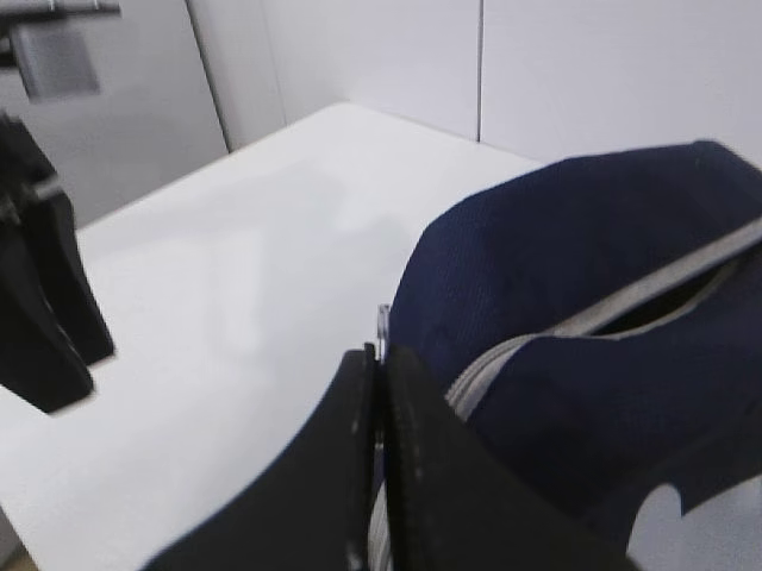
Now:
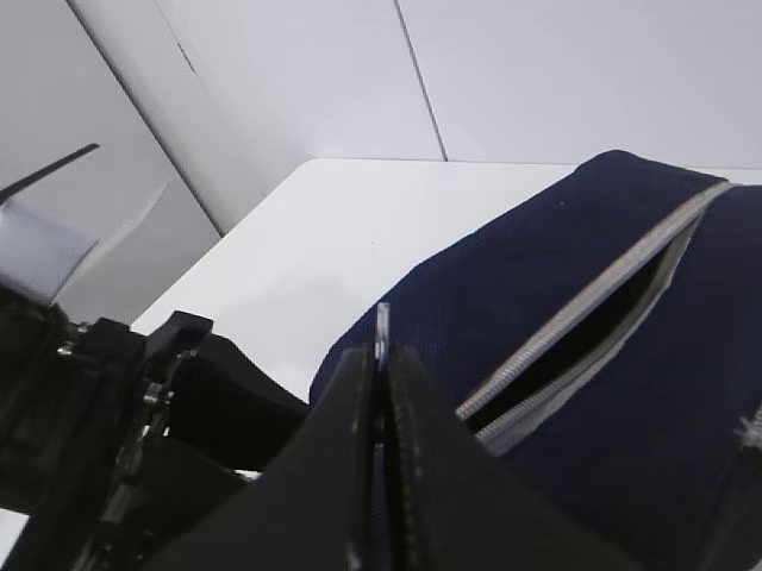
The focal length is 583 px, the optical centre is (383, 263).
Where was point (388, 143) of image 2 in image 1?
[426, 108]
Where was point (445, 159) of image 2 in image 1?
[478, 140]
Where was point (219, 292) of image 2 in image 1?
[221, 201]
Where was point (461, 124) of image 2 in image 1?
[504, 108]
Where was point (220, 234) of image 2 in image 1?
[228, 154]
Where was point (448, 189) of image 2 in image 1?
[472, 168]
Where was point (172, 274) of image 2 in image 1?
[170, 177]
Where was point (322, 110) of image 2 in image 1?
[370, 55]
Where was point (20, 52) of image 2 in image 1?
out of view
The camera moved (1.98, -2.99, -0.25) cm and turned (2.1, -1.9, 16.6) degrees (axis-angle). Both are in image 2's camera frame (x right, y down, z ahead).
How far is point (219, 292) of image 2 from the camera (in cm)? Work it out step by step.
Match in image 1: (221, 201)
Lens distortion: small
Without the rotation = (221, 201) rotated by (-2.1, 1.9, -16.6) degrees = (234, 268)
Parallax in y = 268 - 292 = -24 px
Pixels from centre = 268 - 263 = 5 px
Depth = (focal length * move down - pixels from centre * move ahead) / parallax = (583 * (-2.99) - 5 * (-0.25)) / (-24) = (-1743.17 - (-1.25)) / (-24) = -1741.92 / (-24) = 72.6 cm
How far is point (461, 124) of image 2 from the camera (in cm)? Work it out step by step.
Match in image 1: (504, 108)
Lens distortion: small
Without the rotation = (504, 108) rotated by (-2.1, 1.9, -16.6) degrees = (476, 99)
Parallax in y = 99 - 124 = -25 px
Pixels from centre = 99 - 263 = -164 px
Depth = (focal length * move down - pixels from centre * move ahead) / parallax = (583 * (-2.99) - (-164) * (-0.25)) / (-25) = (-1743.17 - 41) / (-25) = -1784.17 / (-25) = 71.4 cm
